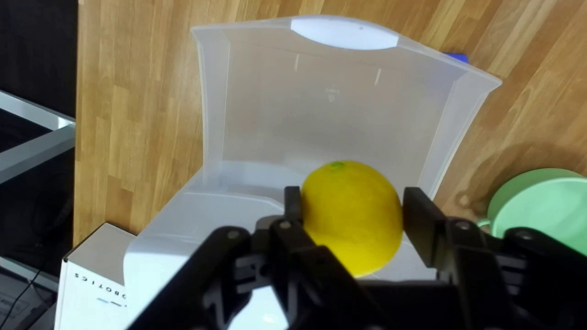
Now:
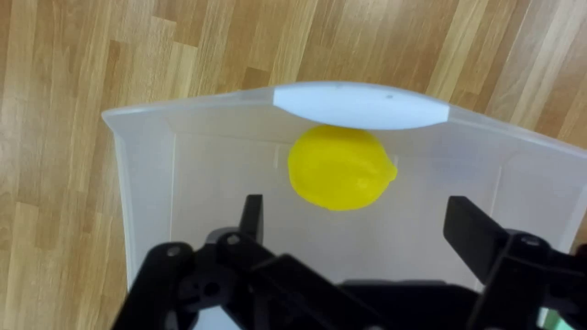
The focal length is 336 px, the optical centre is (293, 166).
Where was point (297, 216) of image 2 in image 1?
[309, 105]
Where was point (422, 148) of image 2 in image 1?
[398, 64]
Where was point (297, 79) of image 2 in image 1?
[324, 1]
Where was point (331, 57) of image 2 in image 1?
out of view
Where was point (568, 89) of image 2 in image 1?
[561, 20]
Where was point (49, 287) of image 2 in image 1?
[138, 149]
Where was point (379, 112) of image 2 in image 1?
[353, 37]
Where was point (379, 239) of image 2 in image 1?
[363, 126]
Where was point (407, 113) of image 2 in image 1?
[371, 40]
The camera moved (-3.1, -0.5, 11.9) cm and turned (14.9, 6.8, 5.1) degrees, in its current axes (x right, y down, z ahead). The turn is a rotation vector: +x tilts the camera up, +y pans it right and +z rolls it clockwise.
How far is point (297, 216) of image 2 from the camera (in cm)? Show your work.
Same point in image 1: (309, 105)
Lens distortion: small
With the camera's turn undone = (309, 105) rotated by (-14.9, -6.8, -5.1) degrees = (267, 194)
Shift in x = 267 - 297 = -30 px
Pixels from centre = 267 - 293 = -26 px
Depth = (focal length * move right - pixels from centre * move ahead) / shift = (336 * (-3.1) - (-26) * 11.9) / (-30) = (-1041.6 - (-309.4)) / (-30) = -732.2 / (-30) = 24.4 cm
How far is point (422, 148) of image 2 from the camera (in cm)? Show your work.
Same point in image 1: (398, 64)
Lens distortion: small
With the camera's turn undone = (398, 64) rotated by (-14.9, -6.8, -5.1) degrees = (347, 149)
Shift in x = 347 - 422 = -75 px
Pixels from centre = 347 - 293 = 54 px
Depth = (focal length * move right - pixels from centre * move ahead) / shift = (336 * (-3.1) - 54 * 11.9) / (-75) = (-1041.6 - 642.6) / (-75) = -1684.2 / (-75) = 22.5 cm
